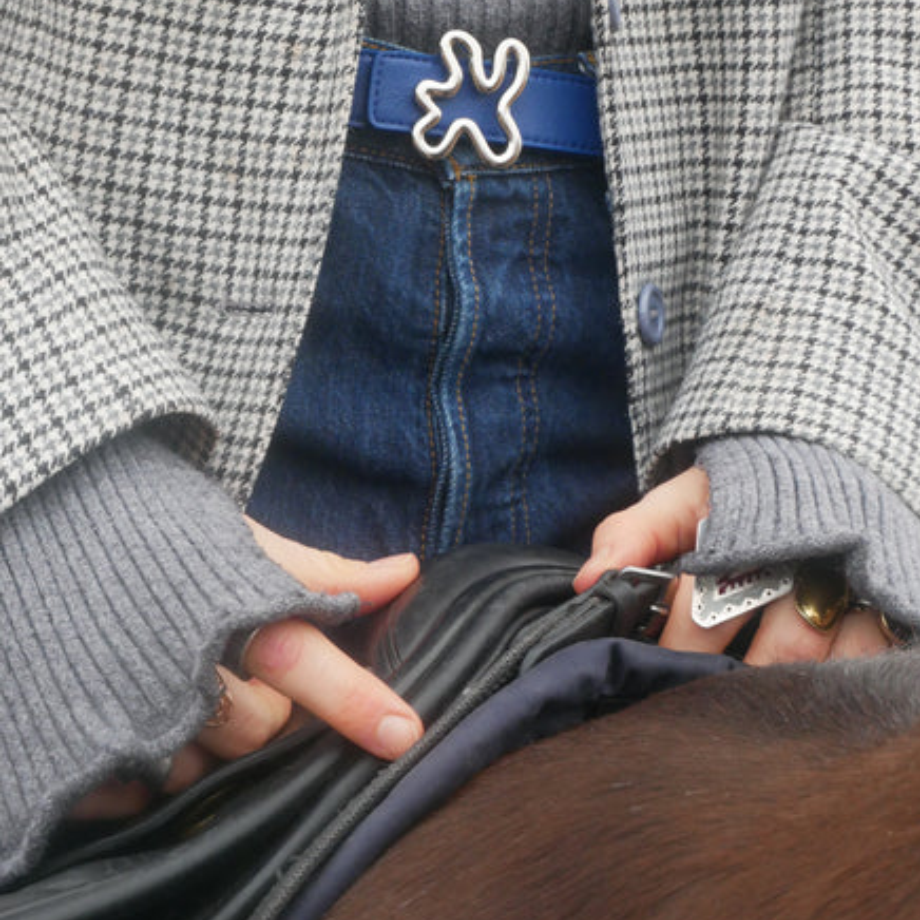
which farther the bunny-shaped belt buckle near (484, 89) or point (260, 767):
bunny-shaped belt buckle near (484, 89)
point (45, 290) camera depth (centimetres):
90.0
depth to point (562, 836) (centimetres):
71.8
